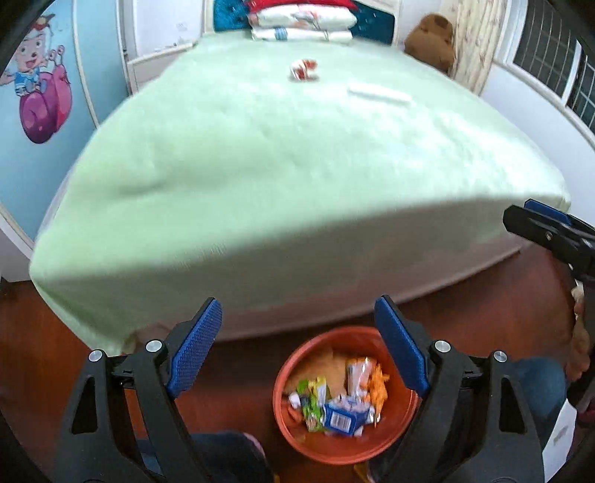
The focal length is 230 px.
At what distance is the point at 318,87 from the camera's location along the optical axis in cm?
30.1

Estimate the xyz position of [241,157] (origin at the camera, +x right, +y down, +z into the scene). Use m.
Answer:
(-0.049, -0.071, 0.178)

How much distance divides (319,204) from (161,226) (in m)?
0.121

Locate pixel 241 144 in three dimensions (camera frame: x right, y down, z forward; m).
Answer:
(-0.052, -0.087, 0.186)

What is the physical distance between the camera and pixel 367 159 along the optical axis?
19.0 cm

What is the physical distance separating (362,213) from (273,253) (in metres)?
0.069

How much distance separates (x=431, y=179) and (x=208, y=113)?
0.246 meters

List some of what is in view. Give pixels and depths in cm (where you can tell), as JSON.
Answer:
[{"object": "wooden floor", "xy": [74, 353]}, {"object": "bed", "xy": [260, 185], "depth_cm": 16.7}]

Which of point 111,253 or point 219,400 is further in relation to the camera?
point 219,400

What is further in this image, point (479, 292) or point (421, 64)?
point (421, 64)

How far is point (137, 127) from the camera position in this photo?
0.200 metres

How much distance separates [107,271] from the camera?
130 millimetres

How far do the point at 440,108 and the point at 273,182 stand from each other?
451 millimetres

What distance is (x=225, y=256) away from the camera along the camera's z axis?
14.6 cm

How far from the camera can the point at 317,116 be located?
22.5cm

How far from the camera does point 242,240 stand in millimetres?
150

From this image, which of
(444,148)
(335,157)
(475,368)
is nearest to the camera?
(475,368)

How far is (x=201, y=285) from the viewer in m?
0.150
